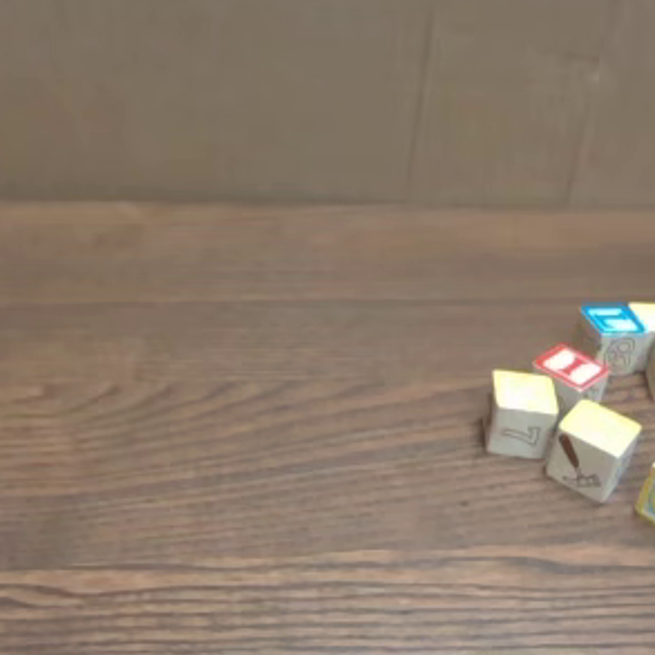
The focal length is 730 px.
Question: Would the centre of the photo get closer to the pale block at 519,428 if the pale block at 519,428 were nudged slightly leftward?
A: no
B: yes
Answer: B

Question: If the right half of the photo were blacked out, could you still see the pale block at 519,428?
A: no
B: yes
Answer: A

